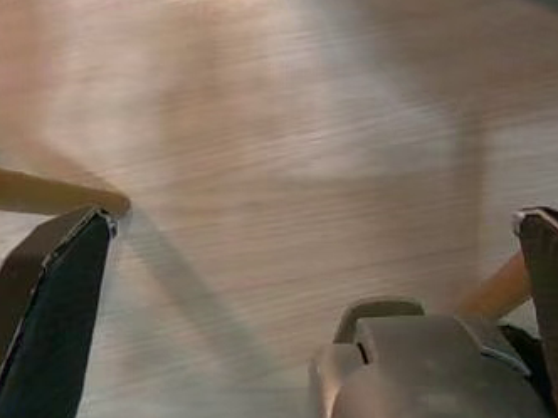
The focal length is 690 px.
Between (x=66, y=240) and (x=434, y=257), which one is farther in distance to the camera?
(x=434, y=257)

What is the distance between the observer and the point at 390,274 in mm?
518

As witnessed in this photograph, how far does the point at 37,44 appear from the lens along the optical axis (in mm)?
588

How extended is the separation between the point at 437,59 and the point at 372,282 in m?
0.196

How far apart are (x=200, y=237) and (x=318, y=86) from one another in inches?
6.22

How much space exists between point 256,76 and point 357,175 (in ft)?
0.397

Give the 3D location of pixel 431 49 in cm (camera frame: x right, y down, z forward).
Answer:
(12.8, -13.4, 56.7)

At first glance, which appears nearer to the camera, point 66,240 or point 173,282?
point 66,240

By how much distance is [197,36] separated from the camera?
586 mm

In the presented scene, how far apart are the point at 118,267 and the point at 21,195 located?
0.101 meters

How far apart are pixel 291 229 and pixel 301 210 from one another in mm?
17

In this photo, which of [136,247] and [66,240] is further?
[136,247]

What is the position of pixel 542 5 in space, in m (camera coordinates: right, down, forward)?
(0.222, -0.172, 0.566)

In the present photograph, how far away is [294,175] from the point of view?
54.6 cm

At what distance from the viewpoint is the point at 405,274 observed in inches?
20.38

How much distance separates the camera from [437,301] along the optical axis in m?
0.511

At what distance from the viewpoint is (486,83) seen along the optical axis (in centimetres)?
55.5

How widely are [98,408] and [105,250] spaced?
1.397 ft

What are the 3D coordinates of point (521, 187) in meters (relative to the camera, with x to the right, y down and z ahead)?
(0.187, -0.017, 0.530)

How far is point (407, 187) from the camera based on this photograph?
537mm

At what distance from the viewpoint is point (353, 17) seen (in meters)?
0.582
